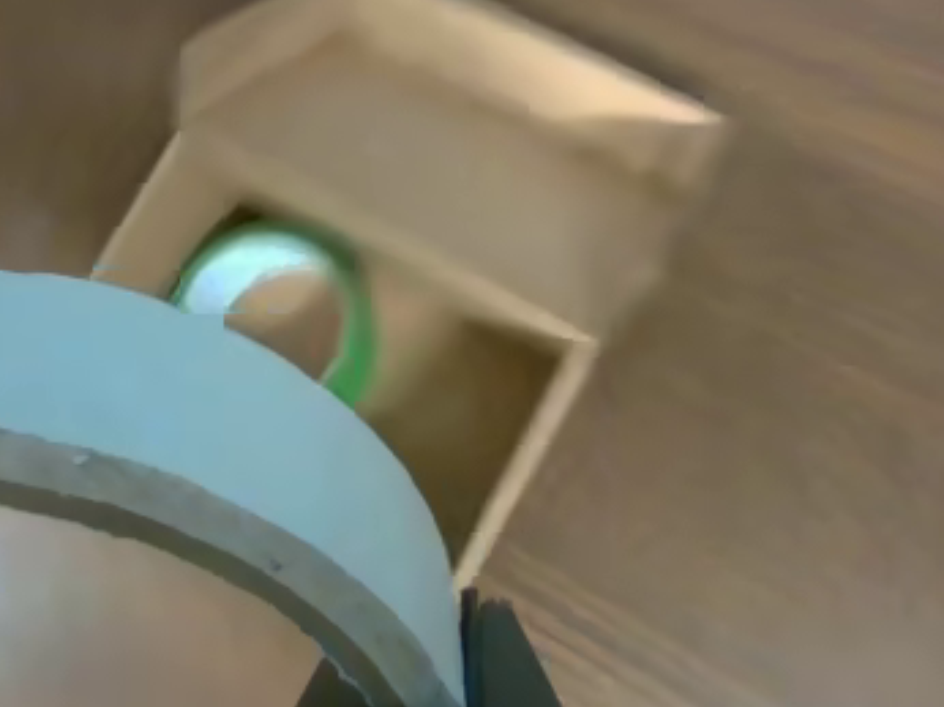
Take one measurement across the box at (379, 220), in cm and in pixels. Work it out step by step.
True size ≈ 20.1 cm
Edge pixels: (178, 96), (596, 354)
Apparent size = √((596 - 178)² + (354 - 96)²) = 491 px
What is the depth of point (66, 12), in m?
0.50
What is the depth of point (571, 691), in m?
0.40
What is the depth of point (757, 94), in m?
0.44
